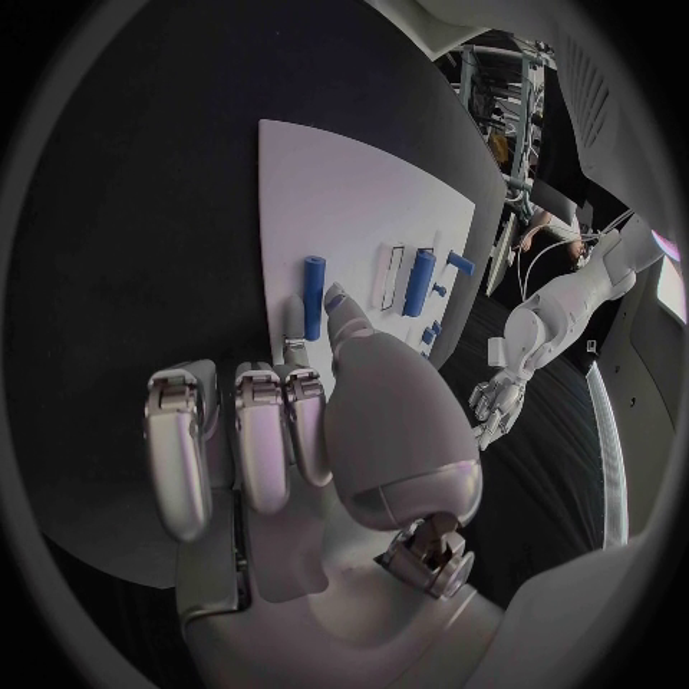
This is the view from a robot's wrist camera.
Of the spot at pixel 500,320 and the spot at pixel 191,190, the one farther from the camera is the spot at pixel 500,320.
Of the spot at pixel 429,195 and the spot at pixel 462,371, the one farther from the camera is the spot at pixel 462,371.
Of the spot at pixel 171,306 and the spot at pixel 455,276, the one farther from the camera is the spot at pixel 455,276.
